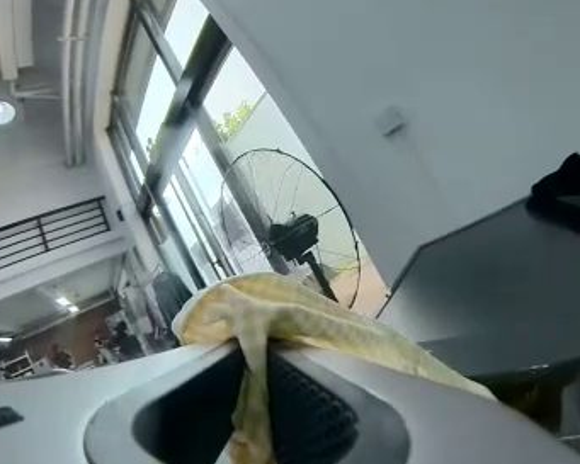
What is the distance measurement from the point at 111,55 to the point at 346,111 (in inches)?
156.62

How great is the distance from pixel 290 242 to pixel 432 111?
74.8 centimetres

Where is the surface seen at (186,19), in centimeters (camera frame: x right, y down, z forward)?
(-92.6, -201.5, 184.6)

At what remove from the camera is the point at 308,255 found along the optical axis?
44.46 inches

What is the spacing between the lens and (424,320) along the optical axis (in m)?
0.364

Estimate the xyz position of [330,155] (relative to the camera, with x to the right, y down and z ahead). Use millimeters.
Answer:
(188, -341, 1129)

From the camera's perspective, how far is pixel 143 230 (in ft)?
13.101

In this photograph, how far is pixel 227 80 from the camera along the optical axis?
1.833 meters

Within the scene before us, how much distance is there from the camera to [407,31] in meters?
0.744

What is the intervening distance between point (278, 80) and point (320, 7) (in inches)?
15.49

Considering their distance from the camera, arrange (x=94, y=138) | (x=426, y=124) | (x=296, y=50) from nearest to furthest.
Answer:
(x=426, y=124) → (x=296, y=50) → (x=94, y=138)

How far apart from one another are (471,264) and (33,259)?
18.244 ft

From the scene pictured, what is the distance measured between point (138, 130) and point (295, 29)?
3.228 m

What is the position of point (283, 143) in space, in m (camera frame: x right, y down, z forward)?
(-0.039, -0.607, 1.709)

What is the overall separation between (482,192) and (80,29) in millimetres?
4593

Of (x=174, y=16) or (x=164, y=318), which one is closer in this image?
(x=174, y=16)

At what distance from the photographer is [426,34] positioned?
0.714m

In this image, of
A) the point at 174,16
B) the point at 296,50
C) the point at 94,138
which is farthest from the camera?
the point at 94,138

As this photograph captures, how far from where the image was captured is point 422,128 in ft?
2.812

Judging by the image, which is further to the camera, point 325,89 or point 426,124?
point 325,89

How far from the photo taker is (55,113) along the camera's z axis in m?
3.636

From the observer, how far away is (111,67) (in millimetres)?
2948
